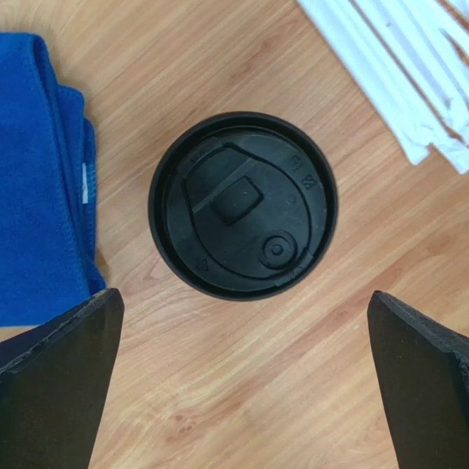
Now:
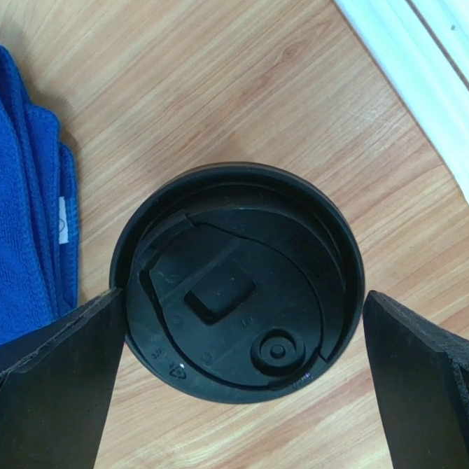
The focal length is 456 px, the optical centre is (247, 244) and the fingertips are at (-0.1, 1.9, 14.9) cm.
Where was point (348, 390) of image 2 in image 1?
[325, 324]
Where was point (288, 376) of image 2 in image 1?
[284, 270]
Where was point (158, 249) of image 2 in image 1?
[196, 162]
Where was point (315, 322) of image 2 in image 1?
[305, 227]
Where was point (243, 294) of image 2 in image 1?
[253, 202]
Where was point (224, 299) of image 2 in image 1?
[239, 206]
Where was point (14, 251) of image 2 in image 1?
[48, 204]
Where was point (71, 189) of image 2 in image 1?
[91, 156]
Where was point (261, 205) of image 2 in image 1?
[268, 135]
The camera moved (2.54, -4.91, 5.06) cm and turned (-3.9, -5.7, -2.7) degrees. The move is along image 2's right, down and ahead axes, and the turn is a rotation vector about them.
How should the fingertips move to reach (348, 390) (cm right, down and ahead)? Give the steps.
Same point in image 1: (325, 324)
Lens distortion: small
Corrected for the turn = (325, 324) rotated by (3.9, 5.7, 2.7) degrees = (368, 298)
Shift in y = 298 - 390 = -92 px
Pixels from centre = 298 - 244 = 54 px
Depth = (focal length * move down - pixels from centre * move ahead) / shift = (456 * (-4.91) - 54 * 5.06) / (-92) = (-2238.96 - 273.24) / (-92) = -2512.2 / (-92) = 27.3 cm
Right of the camera = (x - centre x) * depth / focal length = (348 - 247) * 27.3 / 456 = 6.0 cm
Down from the camera = (y - centre y) * depth / focal length = (390 - 244) * 27.3 / 456 = 8.7 cm
Offset = (right, down, depth) - fingertips = (6.0, 8.7, 27.3) - (-0.1, 1.9, 14.9) = (6.1, 6.8, 12.4) cm
Between the fingers? no
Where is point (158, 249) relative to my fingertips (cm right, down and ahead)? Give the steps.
Same point in image 1: (196, 162)
Lens distortion: small
Corrected for the turn = (196, 162) rotated by (3.9, 5.7, 2.7) degrees = (246, 129)
Shift in y = 129 - 249 = -120 px
Pixels from centre = 129 - 244 = -115 px
Depth = (focal length * move down - pixels from centre * move ahead) / shift = (456 * (-4.91) - (-115) * 5.06) / (-120) = (-2238.96 - (-581.9)) / (-120) = -1657.06 / (-120) = 13.8 cm
Right of the camera = (x - centre x) * depth / focal length = (158 - 247) * 13.8 / 456 = -2.7 cm
Down from the camera = (y - centre y) * depth / focal length = (249 - 244) * 13.8 / 456 = 0.2 cm
Offset = (right, down, depth) - fingertips = (-2.7, 0.2, 13.8) - (-0.1, 1.9, 14.9) = (-2.6, -1.7, -1.1) cm
Between the fingers? no
